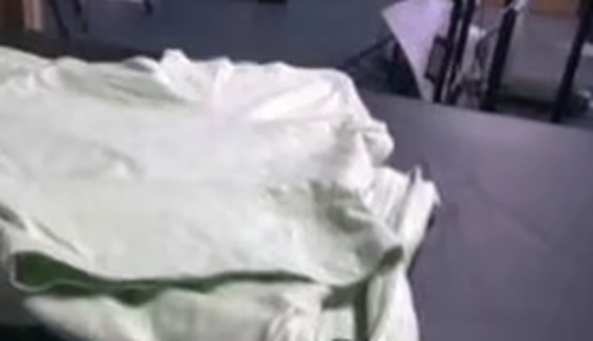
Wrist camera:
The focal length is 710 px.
Find the distance between the shirt near (33,156) and point (291,79). Tell me briefly.
Answer:
The vector from the shirt near (33,156) to point (291,79) has a length of 24.7 centimetres.
Out of the shirt near (33,156) and point (303,45), which one is the farther away? Tell me briefly.
Answer:
Of the shirt near (33,156) and point (303,45), the camera is farther from point (303,45).
Give the depth of point (58,337) relative to the camera. Tell me briefly.
Answer:
Point (58,337) has a depth from the camera of 26.4 centimetres.
Would point (291,79) be farther from the viewpoint than point (210,209)? Reply YES or NO.
Answer:
YES
Kindly provide the distance between point (397,13) and point (188,231). Tell me briefly.
Answer:
From point (397,13) to point (188,231) it is 299.9 centimetres.
Please identify which of point (218,258) and point (397,13) is nearest the camera. Tell me briefly.
Answer:
Between point (218,258) and point (397,13), the one more in the foreground is point (218,258).
If I drew a straight line from point (218,258) to point (210,209), how long would it be? Tell me briefly.
Answer:
Between point (218,258) and point (210,209), the distance is 4.3 centimetres.
Find the depth of point (188,231). Tell me briefly.
Answer:
The range from the camera to point (188,231) is 29.9 centimetres.
